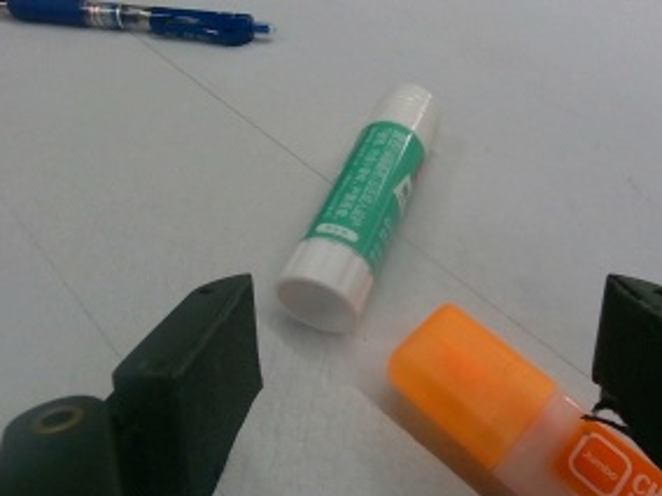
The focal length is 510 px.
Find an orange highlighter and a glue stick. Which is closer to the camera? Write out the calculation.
Orange highlighter: pixel (565, 462), depth: about 11.3 cm
Glue stick: pixel (336, 261), depth: about 13.8 cm
Comparison: 11.3 < 13.8
Closer to the camera: orange highlighter
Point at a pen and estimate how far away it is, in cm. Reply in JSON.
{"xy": [220, 29], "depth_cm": 24.6}
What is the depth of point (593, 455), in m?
0.113
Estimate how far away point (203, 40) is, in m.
0.251
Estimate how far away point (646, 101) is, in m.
0.232
